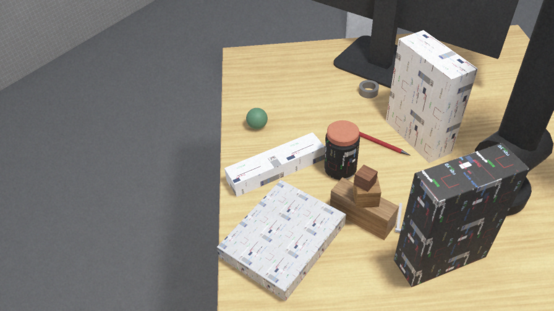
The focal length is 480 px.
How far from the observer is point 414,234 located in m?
0.729

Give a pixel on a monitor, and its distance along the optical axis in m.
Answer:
(430, 16), 1.076 m

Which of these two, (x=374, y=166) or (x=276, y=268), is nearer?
(x=276, y=268)

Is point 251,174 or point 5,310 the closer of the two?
point 251,174

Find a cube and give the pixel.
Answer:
(365, 178)

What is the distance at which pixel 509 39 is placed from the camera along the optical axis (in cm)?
129.5

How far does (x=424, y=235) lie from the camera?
699 mm

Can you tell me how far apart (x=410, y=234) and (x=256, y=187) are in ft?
1.109

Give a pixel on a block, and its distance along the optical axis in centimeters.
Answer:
(366, 216), 85.4 centimeters

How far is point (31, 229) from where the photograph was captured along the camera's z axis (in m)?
2.013

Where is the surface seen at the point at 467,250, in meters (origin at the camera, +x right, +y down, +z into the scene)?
(0.312, 0.157, 0.781)

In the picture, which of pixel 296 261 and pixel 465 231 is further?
pixel 296 261

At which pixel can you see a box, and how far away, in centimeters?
(457,212), 67.4 centimeters

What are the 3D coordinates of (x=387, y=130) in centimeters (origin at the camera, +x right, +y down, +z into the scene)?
(24.9, -5.6, 106.7)

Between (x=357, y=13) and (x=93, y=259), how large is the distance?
4.585ft

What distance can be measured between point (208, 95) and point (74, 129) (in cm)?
71.1

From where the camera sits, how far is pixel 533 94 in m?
0.723

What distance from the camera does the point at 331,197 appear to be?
35.05 inches

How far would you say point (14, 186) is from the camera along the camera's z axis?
2187 millimetres

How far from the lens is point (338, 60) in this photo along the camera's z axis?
1.247 meters

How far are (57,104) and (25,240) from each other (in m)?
0.902
